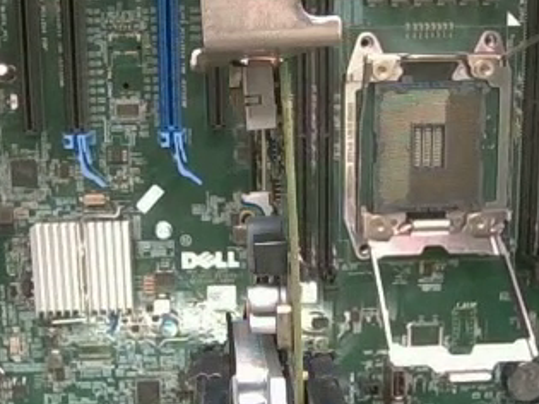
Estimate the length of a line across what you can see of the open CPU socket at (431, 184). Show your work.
Physical size ≈ 13.7 cm
Edge pixels: (419, 55), (449, 376)
Size in pixels = √((449 - 419)² + (376 - 55)²) = 322 px
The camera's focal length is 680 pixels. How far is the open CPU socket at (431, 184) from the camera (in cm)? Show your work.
Depth = focal length × physical size / size in pixels = 680 × 13.7 / 322 = 28.9 cm
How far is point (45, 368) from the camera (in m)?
0.313
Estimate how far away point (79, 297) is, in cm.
30.5
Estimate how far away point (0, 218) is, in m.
0.302
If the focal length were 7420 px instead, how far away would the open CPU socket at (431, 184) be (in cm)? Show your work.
Depth = focal length × physical size / size in pixels = 7420 × 13.7 / 322 = 315.7 cm
